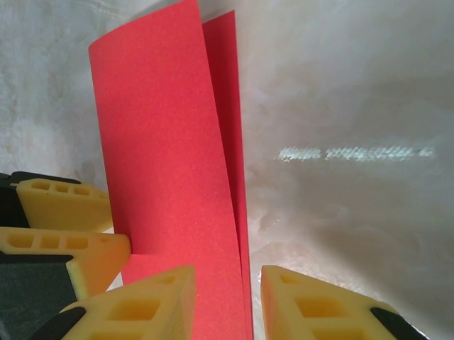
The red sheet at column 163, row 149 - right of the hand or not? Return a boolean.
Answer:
false
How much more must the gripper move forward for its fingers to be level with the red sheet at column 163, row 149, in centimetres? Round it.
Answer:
About 6 centimetres along the axis.
